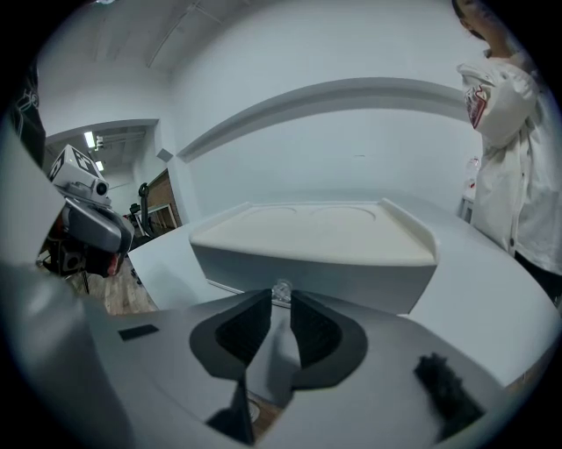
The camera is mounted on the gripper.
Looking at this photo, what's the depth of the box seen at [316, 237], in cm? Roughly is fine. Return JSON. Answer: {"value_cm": 12}
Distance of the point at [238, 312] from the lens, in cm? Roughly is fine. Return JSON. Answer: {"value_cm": 7}
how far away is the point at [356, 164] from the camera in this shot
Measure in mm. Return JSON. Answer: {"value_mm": 833}
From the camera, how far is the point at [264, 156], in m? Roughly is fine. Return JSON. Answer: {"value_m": 1.10}
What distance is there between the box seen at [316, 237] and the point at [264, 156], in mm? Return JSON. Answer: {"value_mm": 1172}
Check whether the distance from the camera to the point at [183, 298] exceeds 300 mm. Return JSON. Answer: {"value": false}
